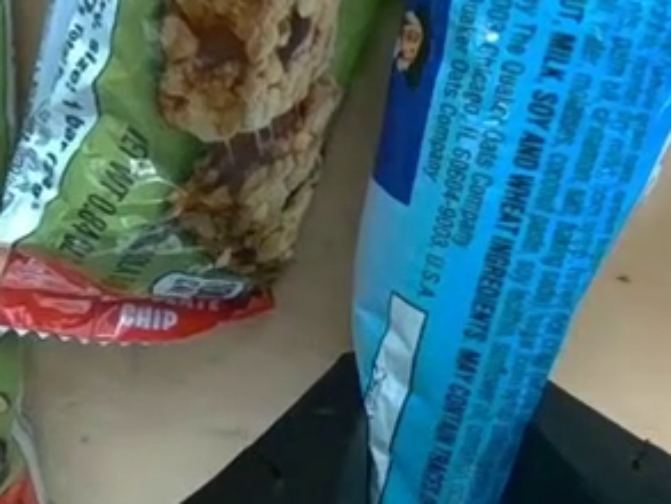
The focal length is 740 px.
(1) Depth estimate for the blue bar @ (559, 63), please. Reply in plain English.
Solution: That's 67 mm.
(2) Depth estimate for point (617, 500), please. Reply in plain English.
Solution: That's 64 mm.
(3) Depth estimate for point (486, 76), please. Reply in plain English.
Solution: That's 69 mm.
(4) Depth estimate for point (516, 289), please. Reply in plain English.
Solution: That's 75 mm.
